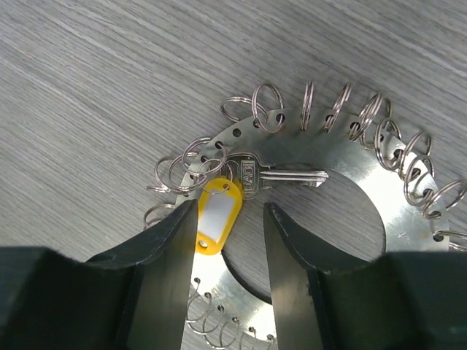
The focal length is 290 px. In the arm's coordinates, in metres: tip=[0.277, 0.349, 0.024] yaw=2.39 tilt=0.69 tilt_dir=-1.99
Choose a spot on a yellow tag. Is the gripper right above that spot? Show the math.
Yellow tag: pixel (217, 222)
Spot straight below the gripper: (230, 207)
Error right in the picture: about -0.008 m
Error up in the picture: about -0.009 m
Picture right, in the arm's axes = (cos(yaw), sin(yaw)) = (cos(2.39), sin(2.39)) = (-0.731, 0.683)
Picture up, in the arm's axes = (-sin(yaw), cos(yaw)) = (-0.683, -0.731)
Move = error right * picture right + error up * picture up = -0.008 * (-0.731, 0.683) + (-0.009) * (-0.683, -0.731) = (0.012, 0.001) m
Target = tip + move = (0.277, 0.349) + (0.012, 0.001) = (0.289, 0.350) m
Length of the move = sqrt(0.012^2 + 0.001^2) = 0.012 m
Lined up (within 0.02 m)? 0.012 < 0.02, so yes
